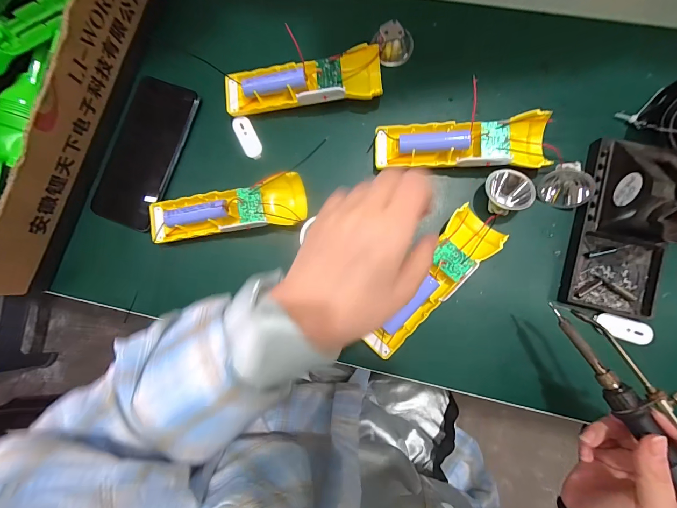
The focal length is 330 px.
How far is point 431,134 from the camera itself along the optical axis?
31.3cm

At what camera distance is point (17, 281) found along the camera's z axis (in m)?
0.322

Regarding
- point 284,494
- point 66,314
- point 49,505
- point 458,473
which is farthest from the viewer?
point 66,314

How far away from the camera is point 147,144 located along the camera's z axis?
0.425m

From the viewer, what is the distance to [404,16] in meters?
0.358

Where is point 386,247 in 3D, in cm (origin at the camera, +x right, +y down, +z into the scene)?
(2.7, -0.4, 18.2)

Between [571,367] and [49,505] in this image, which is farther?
[571,367]

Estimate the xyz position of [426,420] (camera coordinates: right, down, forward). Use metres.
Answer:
(0.128, 0.243, 0.477)

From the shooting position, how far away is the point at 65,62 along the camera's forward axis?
294mm

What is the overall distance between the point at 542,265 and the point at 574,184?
0.080 m

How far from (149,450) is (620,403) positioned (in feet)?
1.032

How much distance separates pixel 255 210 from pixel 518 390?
1.022ft

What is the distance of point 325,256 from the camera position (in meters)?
0.187

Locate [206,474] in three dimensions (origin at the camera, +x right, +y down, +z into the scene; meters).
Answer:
(-0.089, 0.148, 0.220)

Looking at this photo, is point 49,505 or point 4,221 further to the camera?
point 4,221

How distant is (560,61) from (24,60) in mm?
556

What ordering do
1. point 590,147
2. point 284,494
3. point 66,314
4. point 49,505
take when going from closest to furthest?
1. point 49,505
2. point 284,494
3. point 590,147
4. point 66,314

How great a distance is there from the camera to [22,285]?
1.082 feet

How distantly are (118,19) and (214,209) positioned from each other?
0.219 meters

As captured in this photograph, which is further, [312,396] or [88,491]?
[312,396]

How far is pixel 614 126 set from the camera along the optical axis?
1.065 ft

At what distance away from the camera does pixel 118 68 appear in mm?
350

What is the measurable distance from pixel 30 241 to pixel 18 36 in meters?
0.212
